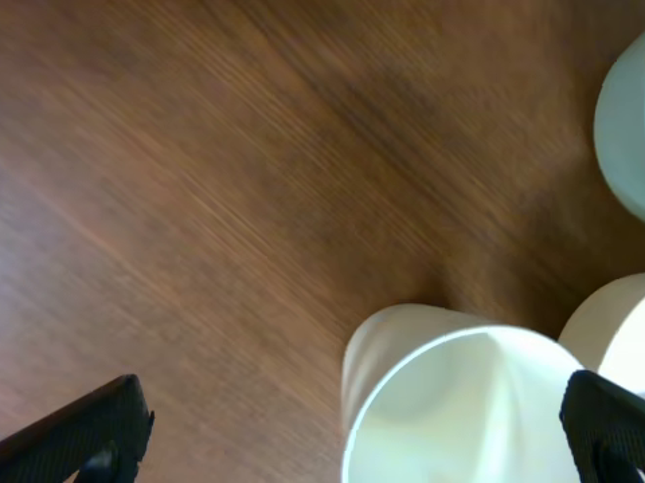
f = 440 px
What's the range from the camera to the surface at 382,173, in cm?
19.8 cm, roughly.

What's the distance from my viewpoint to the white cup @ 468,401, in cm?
18.2 cm or so.

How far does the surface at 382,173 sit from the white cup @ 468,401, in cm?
About 10.7 cm, straight-line.

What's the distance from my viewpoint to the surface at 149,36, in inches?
Roughly 7.5 in from the viewpoint.

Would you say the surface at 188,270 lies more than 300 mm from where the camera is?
no

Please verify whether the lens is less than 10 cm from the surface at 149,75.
no

